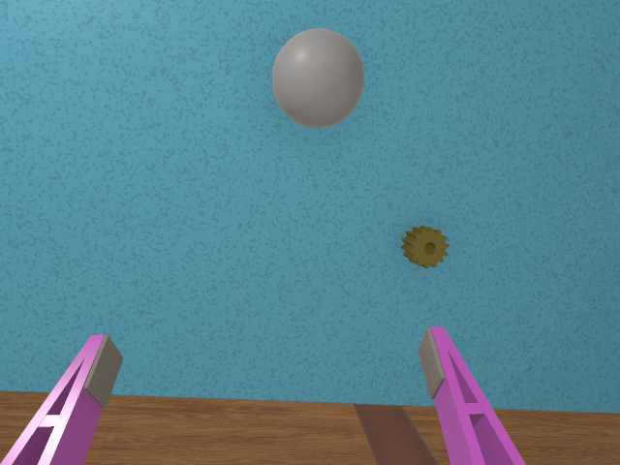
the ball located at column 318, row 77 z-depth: 23.8 cm
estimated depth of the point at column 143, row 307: 30.6 cm
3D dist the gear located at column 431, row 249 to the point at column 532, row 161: 11.9 cm
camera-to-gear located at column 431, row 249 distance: 31.1 cm
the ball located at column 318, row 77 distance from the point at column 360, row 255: 14.6 cm
